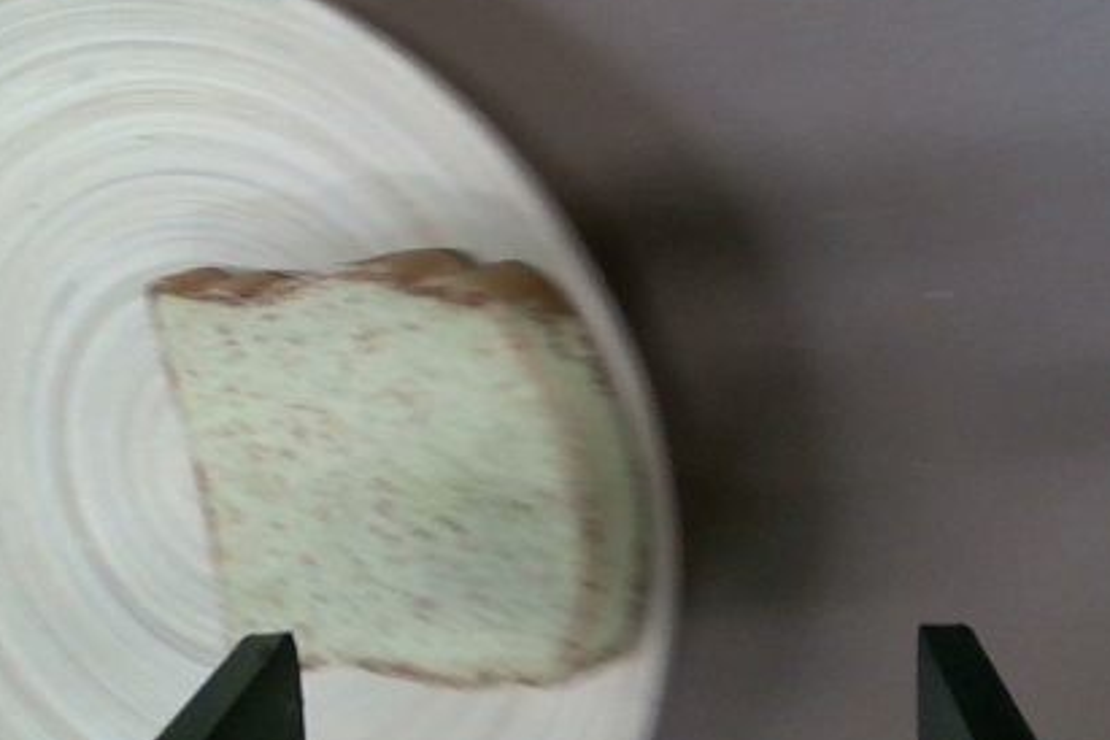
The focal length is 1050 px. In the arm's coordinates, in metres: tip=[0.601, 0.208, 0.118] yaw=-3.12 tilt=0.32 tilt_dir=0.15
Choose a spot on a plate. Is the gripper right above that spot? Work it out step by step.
Plate: at (25, 209)
Where the gripper would land: (773, 424)
Error right in the image ≈ -0.222 m
Error up in the image ≈ 0.056 m
Image right, in the arm's axes = (cos(yaw), sin(yaw)) = (cos(-3.12), sin(-3.12)) = (-1.000, -0.022)
Image up, in the arm's axes = (-sin(yaw), cos(yaw)) = (0.022, -1.000)
Move = error right × image right + error up × image up = -0.222 × (-1.000, -0.022) + 0.056 × (0.022, -1.000) = (0.223, -0.051) m
Goal = tip + move = (0.601, 0.208) + (0.223, -0.051) = (0.824, 0.157) m
Distance to move = √(0.223² + (-0.051)²) = 0.229 m
Lined up (within 0.02 m)? 0.229 ≥ 0.02, so no
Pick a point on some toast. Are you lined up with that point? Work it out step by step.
Toast: at (390, 465)
Where the gripper would land: (773, 424)
Error right in the image ≈ -0.091 m
Error up in the image ≈ -0.006 m
Image right, in the arm's axes = (cos(yaw), sin(yaw)) = (cos(-3.12), sin(-3.12)) = (-1.000, -0.022)
Image up, in the arm's axes = (-sin(yaw), cos(yaw)) = (0.022, -1.000)
Move = error right × image right + error up × image up = -0.091 × (-1.000, -0.022) + (-0.006) × (0.022, -1.000) = (0.091, 0.008) m
Goal = tip + move = (0.601, 0.208) + (0.091, 0.008) = (0.692, 0.216) m
Distance to move = √(0.091² + 0.008²) = 0.091 m
Lined up (within 0.02 m)? 0.091 ≥ 0.02, so no
